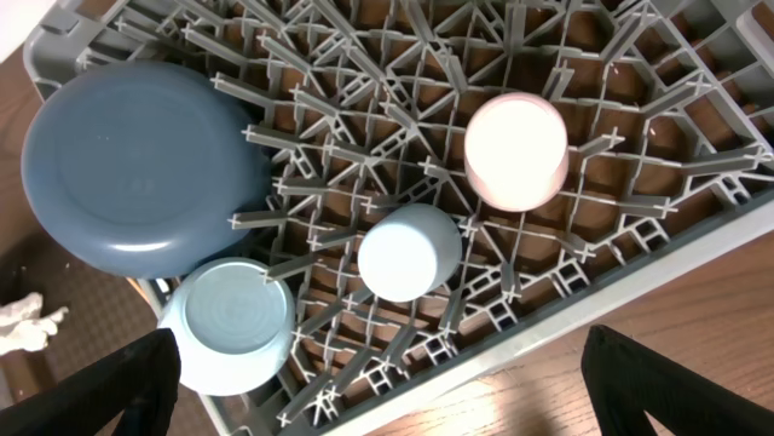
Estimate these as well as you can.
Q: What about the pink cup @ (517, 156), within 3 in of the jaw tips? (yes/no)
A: No
